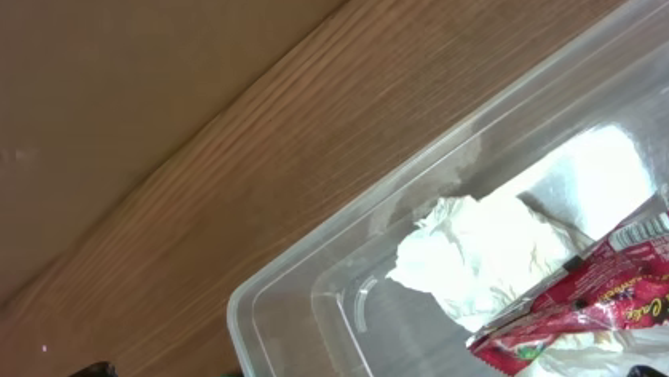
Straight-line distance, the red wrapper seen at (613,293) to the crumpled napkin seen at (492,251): 2.7 in.
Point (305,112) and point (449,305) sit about 7.7 in from each other.
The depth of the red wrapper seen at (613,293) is 9.4 in.
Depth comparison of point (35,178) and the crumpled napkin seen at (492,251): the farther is point (35,178).
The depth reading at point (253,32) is 15.6 in.
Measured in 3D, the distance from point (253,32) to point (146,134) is 5.4 in.
